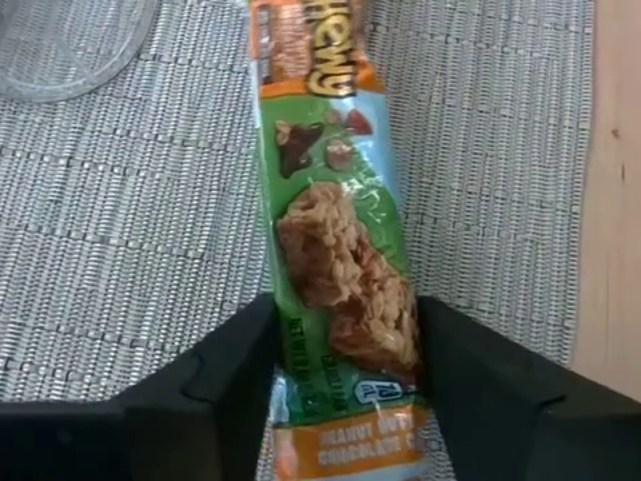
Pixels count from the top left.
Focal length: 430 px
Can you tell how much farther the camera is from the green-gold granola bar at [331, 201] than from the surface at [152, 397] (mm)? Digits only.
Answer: 34
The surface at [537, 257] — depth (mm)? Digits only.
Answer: 100
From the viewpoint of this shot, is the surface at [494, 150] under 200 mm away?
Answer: Yes
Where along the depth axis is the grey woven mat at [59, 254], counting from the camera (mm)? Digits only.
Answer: 99
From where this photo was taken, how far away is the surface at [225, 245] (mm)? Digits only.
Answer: 100
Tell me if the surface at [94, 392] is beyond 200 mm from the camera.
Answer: No
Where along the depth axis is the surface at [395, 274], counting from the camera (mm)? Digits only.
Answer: 92
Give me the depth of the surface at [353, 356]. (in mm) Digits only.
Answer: 89
